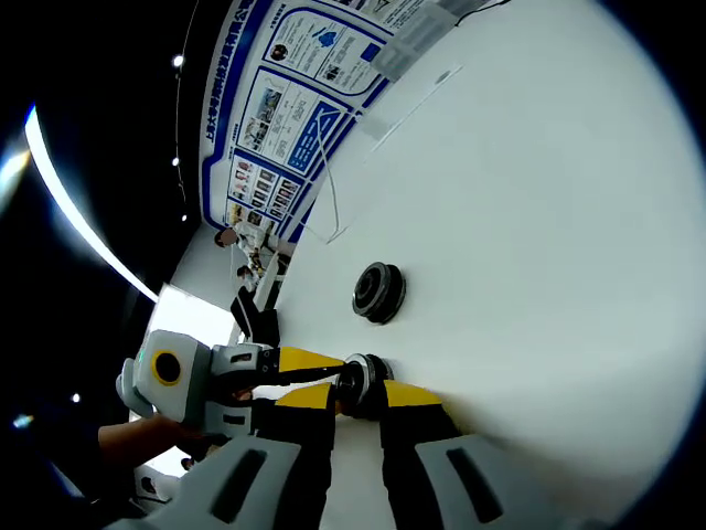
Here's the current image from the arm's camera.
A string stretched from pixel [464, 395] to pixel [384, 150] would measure 15.2 inches.
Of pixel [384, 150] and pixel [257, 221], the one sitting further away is pixel [257, 221].
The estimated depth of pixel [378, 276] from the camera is 6.3 inches.
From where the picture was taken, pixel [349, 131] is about 80.8 inches away.
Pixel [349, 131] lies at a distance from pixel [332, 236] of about 84.4 inches.
